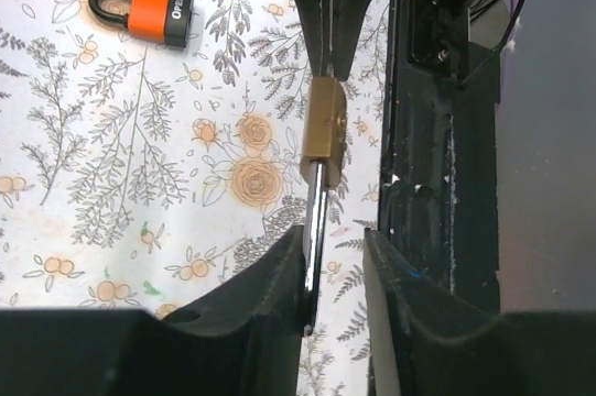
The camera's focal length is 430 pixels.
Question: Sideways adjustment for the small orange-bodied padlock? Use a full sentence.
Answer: Laterally, the small orange-bodied padlock lies away from the gripper tips by 5.3 inches to the left.

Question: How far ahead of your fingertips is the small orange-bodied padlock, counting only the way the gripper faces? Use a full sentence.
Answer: For the fingertips to be even with the small orange-bodied padlock, the arm must advance 8.6 inches.

